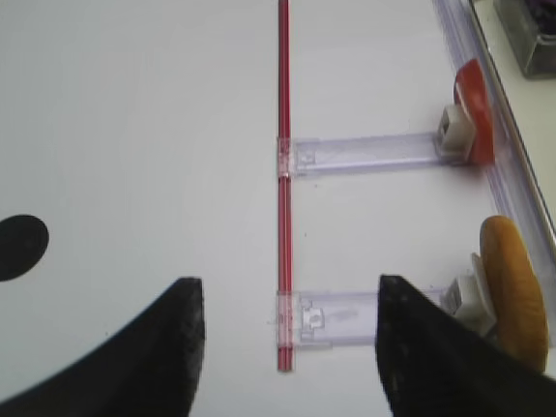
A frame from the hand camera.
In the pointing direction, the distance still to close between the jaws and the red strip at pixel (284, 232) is 0.232m.
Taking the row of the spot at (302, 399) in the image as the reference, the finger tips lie above it.
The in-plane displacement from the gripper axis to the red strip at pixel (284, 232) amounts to 0.001m left and 0.088m down.
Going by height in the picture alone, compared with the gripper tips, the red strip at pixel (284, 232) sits higher.
